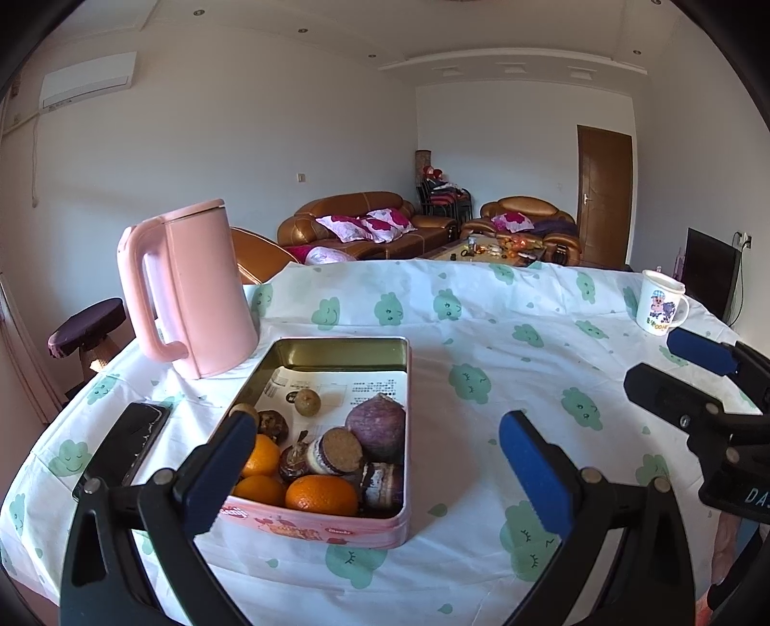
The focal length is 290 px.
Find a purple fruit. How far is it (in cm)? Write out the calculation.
Location: (378, 420)
Opposite edges: (361, 444), (405, 413)
Apparent size = √((405 - 361)² + (444 - 413)²) = 54 px
Physical size ≈ 3.9 cm
Distance from the camera = focal length × physical size / apparent size = 290 × 3.9 / 54 = 20.9 cm
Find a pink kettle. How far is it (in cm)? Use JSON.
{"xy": [186, 253], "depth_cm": 27.5}
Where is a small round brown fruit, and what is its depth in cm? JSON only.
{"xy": [306, 400], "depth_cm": 25.9}
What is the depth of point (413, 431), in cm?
25.0
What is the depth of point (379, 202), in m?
3.296
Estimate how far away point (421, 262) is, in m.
0.490
